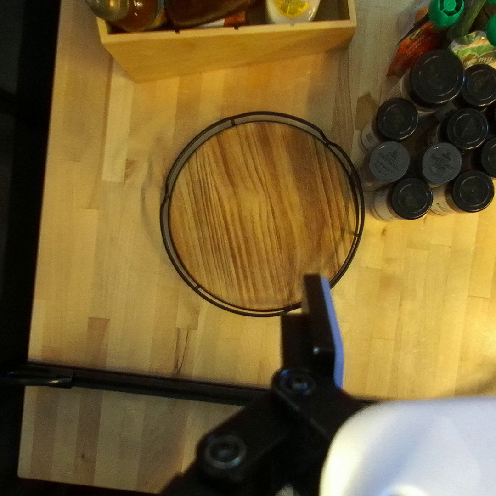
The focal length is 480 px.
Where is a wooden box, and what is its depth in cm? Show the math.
Pixel: (155, 54)
Opposite edges: (109, 51), (355, 30)
Size in the image = √((355 - 109)² + (51 - 30)²) = 247 px
Real size ≈ 27.2 cm
Distance from the camera = focal length × real size / size in the image = 480 × 27.2 / 247 = 52.9 cm
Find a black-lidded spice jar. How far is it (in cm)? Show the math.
Pixel: (403, 199)
Opposite edges: (399, 181), (402, 219)
Size in the image = √((402 - 399)² + (219 - 181)²) = 38 px
Real size ≈ 3.9 cm
Distance from the camera = focal length × real size / size in the image = 480 × 3.9 / 38 = 49.3 cm
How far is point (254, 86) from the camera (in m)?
0.60
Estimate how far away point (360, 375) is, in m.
0.62
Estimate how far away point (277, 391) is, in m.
0.10
